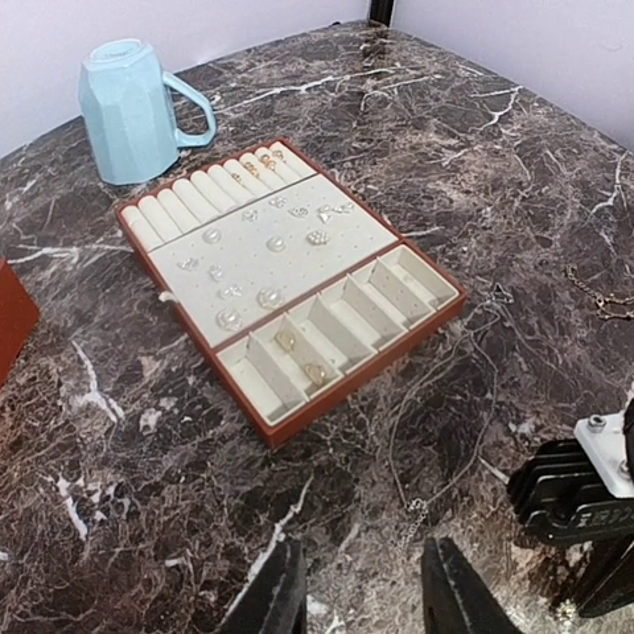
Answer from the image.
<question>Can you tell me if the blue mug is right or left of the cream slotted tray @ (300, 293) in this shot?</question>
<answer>Left.</answer>
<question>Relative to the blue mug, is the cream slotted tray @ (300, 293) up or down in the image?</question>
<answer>Down.</answer>
